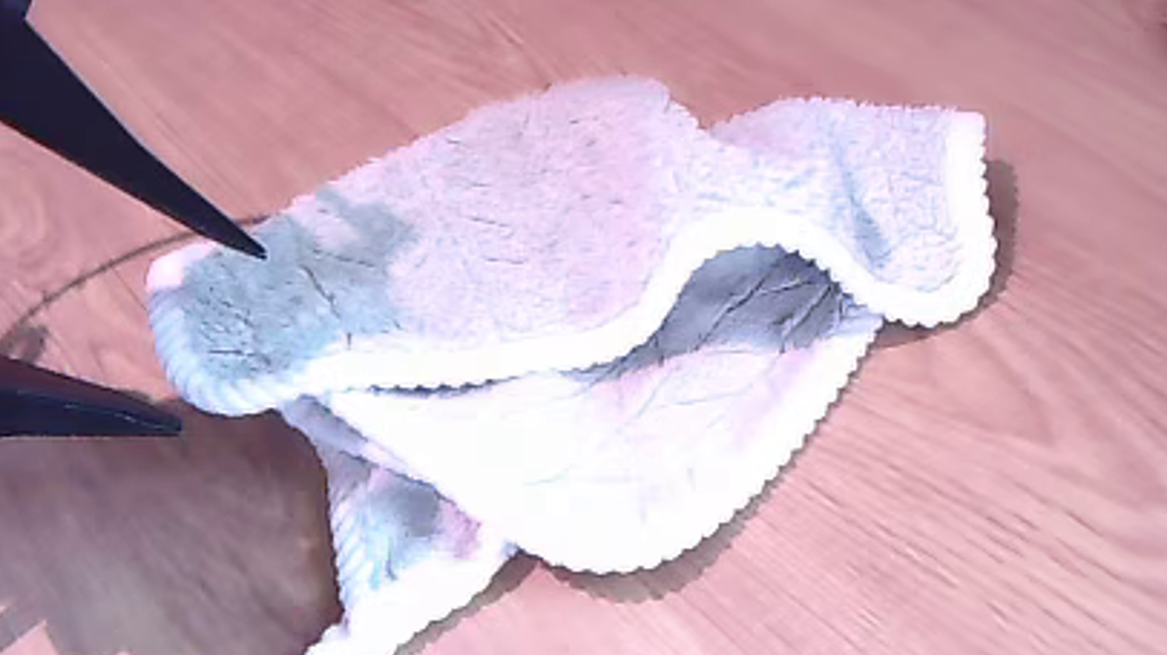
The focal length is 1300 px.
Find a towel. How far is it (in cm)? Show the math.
Location: (559, 326)
Edge pixels: (316, 450), (982, 150)
Span in the image = sqrt((982 - 316)^2 + (450 - 150)^2) = 730 px
Physical span ≈ 20.8 cm
Depth = focal length * physical span / span in the image = 1300 * 20.8 / 730 = 37.0 cm
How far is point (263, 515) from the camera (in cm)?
36.8
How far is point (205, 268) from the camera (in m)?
0.371
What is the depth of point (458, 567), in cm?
33.5
